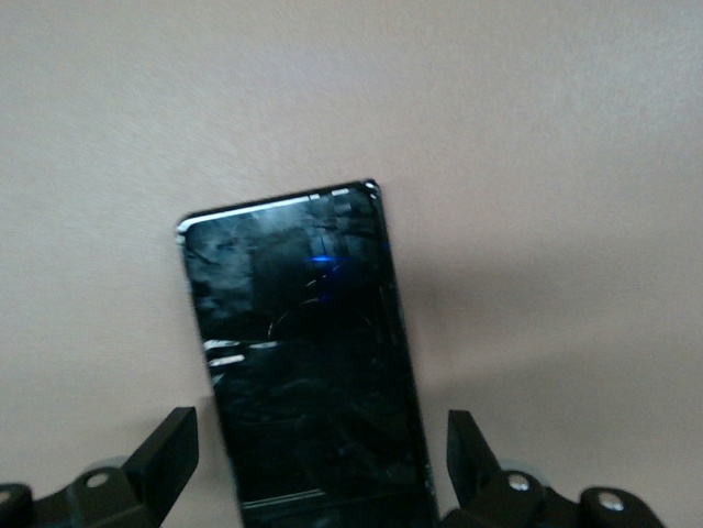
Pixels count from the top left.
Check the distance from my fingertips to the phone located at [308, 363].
The gap is 28 mm.
